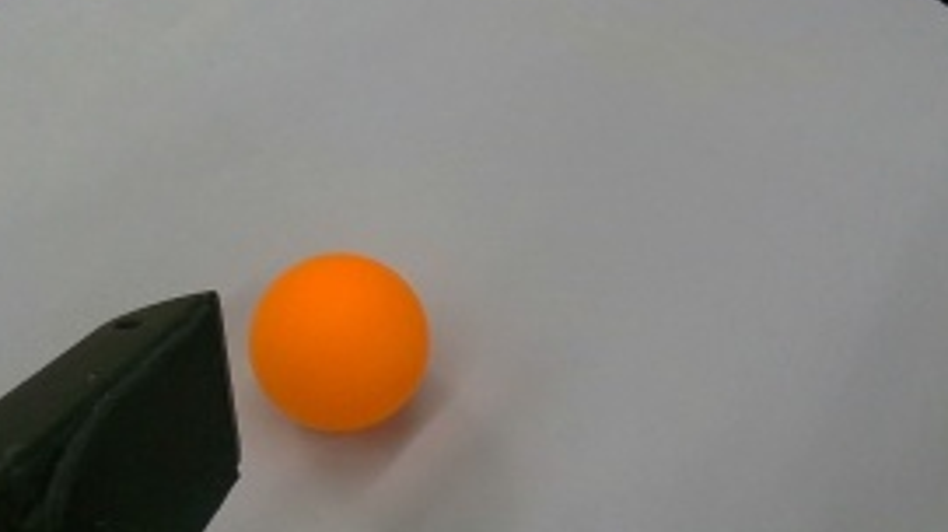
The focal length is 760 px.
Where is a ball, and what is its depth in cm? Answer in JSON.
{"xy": [341, 344], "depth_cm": 16.0}
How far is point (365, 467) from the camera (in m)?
0.180
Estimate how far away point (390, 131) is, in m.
0.237
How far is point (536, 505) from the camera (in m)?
0.183
